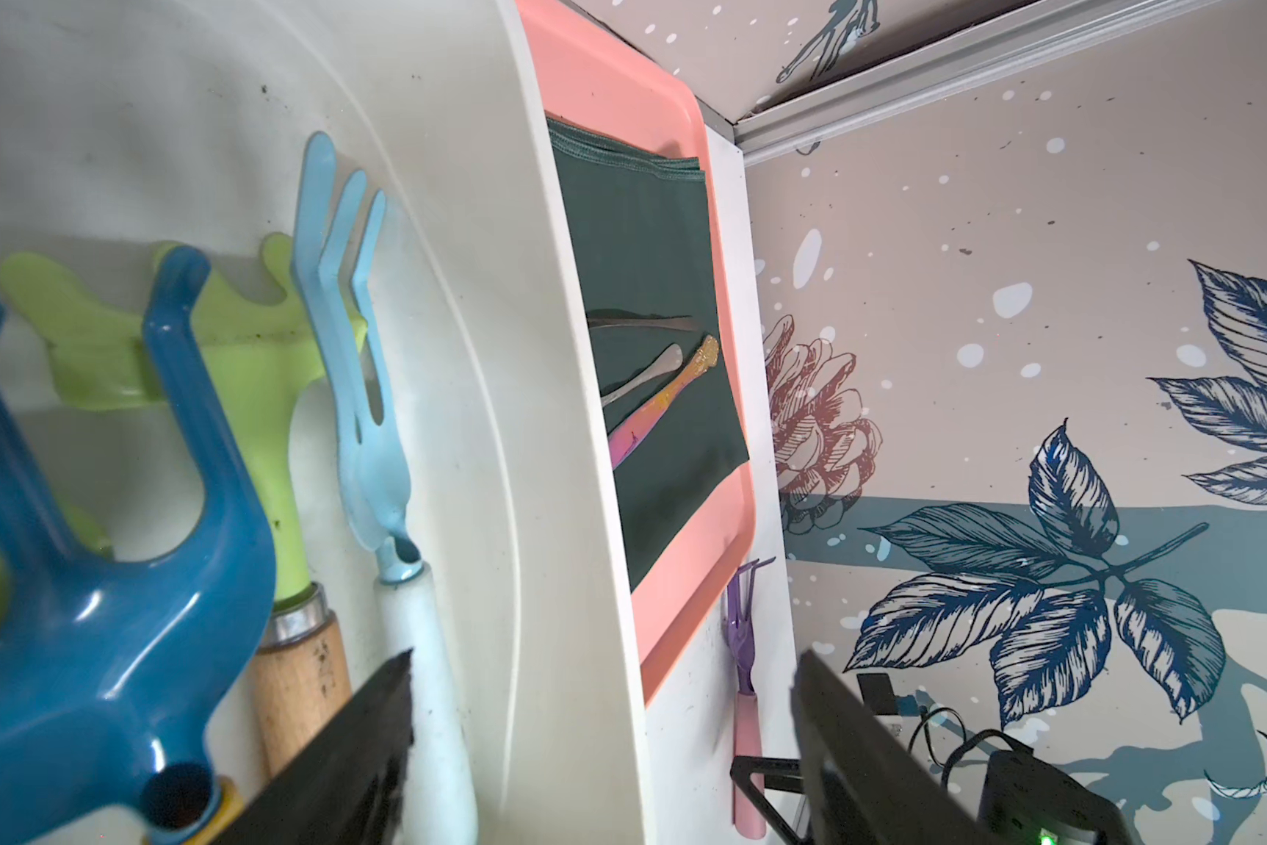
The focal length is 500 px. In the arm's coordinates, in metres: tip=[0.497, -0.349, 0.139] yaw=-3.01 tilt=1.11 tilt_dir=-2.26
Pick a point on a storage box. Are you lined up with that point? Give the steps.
Storage box: at (503, 347)
Where the gripper would land if it went straight down: (343, 611)
Offset right in the image ≈ 0.031 m
Offset up in the image ≈ 0.079 m
Image right, in the arm's axes = (cos(yaw), sin(yaw)) = (cos(-3.01), sin(-3.01)) = (-0.991, -0.131)
Image up, in the arm's axes = (-sin(yaw), cos(yaw)) = (0.131, -0.991)
Move = offset right × image right + offset up × image up = 0.031 × (-0.991, -0.131) + 0.079 × (0.131, -0.991) = (-0.020, -0.082) m
Goal = tip + move = (0.497, -0.349) + (-0.020, -0.082) = (0.477, -0.431) m
Distance to move = √((-0.020)² + (-0.082)²) = 0.084 m
Lined up (within 0.02 m)? 0.084 ≥ 0.02, so no
